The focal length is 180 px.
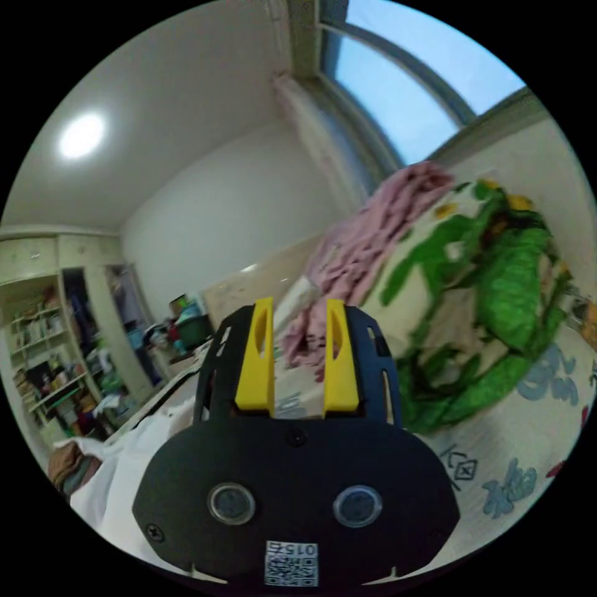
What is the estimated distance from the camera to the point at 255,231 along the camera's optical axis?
10.290 ft

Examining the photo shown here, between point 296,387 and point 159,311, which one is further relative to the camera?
point 159,311

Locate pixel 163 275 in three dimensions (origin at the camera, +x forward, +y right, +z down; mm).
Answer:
(3251, -3064, -637)

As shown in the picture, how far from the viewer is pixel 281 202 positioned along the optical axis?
119.46 inches

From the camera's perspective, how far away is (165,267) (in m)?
3.223

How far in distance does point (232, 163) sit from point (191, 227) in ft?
5.277

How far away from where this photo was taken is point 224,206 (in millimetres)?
3014

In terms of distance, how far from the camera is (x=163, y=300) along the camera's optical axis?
10.986 feet

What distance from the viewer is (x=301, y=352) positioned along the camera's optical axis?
0.614 metres

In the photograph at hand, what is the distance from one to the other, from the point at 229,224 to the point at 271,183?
114.7 centimetres

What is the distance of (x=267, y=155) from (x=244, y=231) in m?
1.690

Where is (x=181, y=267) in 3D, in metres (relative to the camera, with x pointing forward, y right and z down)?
(3.234, -2.537, -0.765)

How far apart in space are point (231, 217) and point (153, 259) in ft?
7.088

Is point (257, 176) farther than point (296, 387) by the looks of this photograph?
Yes

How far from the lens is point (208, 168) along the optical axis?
2814 millimetres

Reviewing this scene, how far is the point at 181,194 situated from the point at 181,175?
20.60 inches

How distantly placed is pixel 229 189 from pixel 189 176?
3.734 feet

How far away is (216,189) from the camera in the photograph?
2.929 metres

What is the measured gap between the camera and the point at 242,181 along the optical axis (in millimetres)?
2921

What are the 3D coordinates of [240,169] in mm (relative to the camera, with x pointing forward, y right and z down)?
(2859, -1192, -2720)
